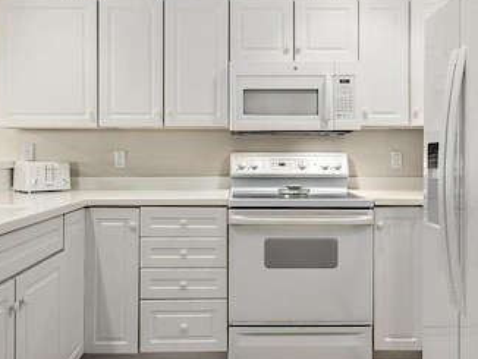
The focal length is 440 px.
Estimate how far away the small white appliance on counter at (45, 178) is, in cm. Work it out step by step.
Edge pixels: (12, 177), (70, 177)
Actual span ≈ 37.7 cm
Span in the image = 70 − 12 = 58 px
Distance = focal length × actual span / span in the image = 440 × 37.7 / 58 = 286.0 cm
